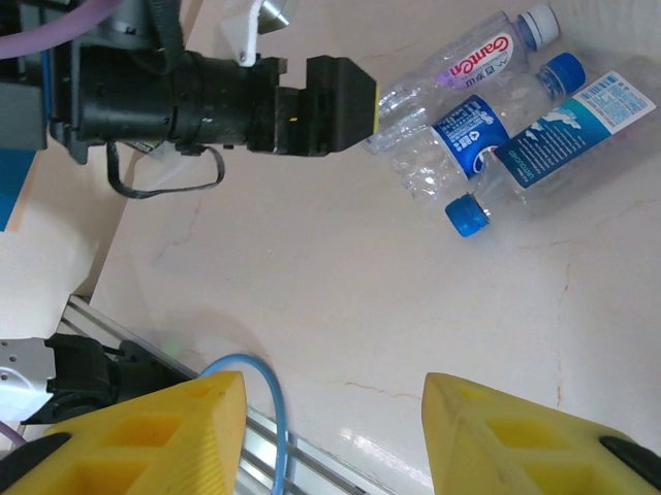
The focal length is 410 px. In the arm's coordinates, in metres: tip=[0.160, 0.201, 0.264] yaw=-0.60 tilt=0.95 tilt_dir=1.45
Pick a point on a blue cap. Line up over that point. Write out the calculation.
Blue cap: at (465, 211)
Where the gripper would land: (520, 391)
Gap right in the image ≈ -0.015 m
Gap up in the image ≈ 0.130 m
Image right, in the arm's axes = (cos(yaw), sin(yaw)) = (cos(-0.60), sin(-0.60)) = (0.825, -0.565)
Image up, in the arm's axes = (-sin(yaw), cos(yaw)) = (0.565, 0.825)
Move = gap right × image right + gap up × image up = -0.015 × (0.825, -0.565) + 0.130 × (0.565, 0.825) = (0.061, 0.116) m
New position = tip + move = (0.160, 0.201) + (0.061, 0.116) = (0.221, 0.317) m
Length of the move = √(0.061² + 0.116²) = 0.131 m
Lined up already (within 0.02 m)? 0.131 ≥ 0.02, so no
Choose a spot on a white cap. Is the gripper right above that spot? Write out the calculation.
White cap: at (540, 20)
Where the gripper would land: (520, 391)
Gap right in the image ≈ 0.061 m
Gap up in the image ≈ 0.278 m
Image right, in the arm's axes = (cos(yaw), sin(yaw)) = (cos(-0.60), sin(-0.60)) = (0.825, -0.565)
Image up, in the arm's axes = (-sin(yaw), cos(yaw)) = (0.565, 0.825)
Move = gap right × image right + gap up × image up = 0.061 × (0.825, -0.565) + 0.278 × (0.565, 0.825) = (0.207, 0.195) m
New position = tip + move = (0.160, 0.201) + (0.207, 0.195) = (0.367, 0.396) m
Length of the move = √(0.207² + 0.195²) = 0.284 m
Lined up (within 0.02 m)? 0.284 ≥ 0.02, so no
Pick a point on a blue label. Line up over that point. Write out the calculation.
Blue label: at (471, 129)
Where the gripper would land: (520, 391)
Gap right in the image ≈ 0.000 m
Gap up in the image ≈ 0.189 m
Image right, in the arm's axes = (cos(yaw), sin(yaw)) = (cos(-0.60), sin(-0.60)) = (0.825, -0.565)
Image up, in the arm's axes = (-sin(yaw), cos(yaw)) = (0.565, 0.825)
Move = gap right × image right + gap up × image up = 0.000 × (0.825, -0.565) + 0.189 × (0.565, 0.825) = (0.107, 0.156) m
New position = tip + move = (0.160, 0.201) + (0.107, 0.156) = (0.267, 0.357) m
Length of the move = √(0.107² + 0.156²) = 0.189 m
Lined up already (within 0.02 m)? 0.189 ≥ 0.02, so no
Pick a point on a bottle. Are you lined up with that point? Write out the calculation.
Bottle: at (563, 154)
Where the gripper would land: (520, 391)
Gap right in the image ≈ 0.056 m
Gap up in the image ≈ 0.150 m
Image right, in the arm's axes = (cos(yaw), sin(yaw)) = (cos(-0.60), sin(-0.60)) = (0.825, -0.565)
Image up, in the arm's axes = (-sin(yaw), cos(yaw)) = (0.565, 0.825)
Move = gap right × image right + gap up × image up = 0.056 × (0.825, -0.565) + 0.150 × (0.565, 0.825) = (0.131, 0.092) m
New position = tip + move = (0.160, 0.201) + (0.131, 0.092) = (0.291, 0.293) m
Length of the move = √(0.131² + 0.092²) = 0.160 m
Lined up (within 0.02 m)? 0.160 ≥ 0.02, so no
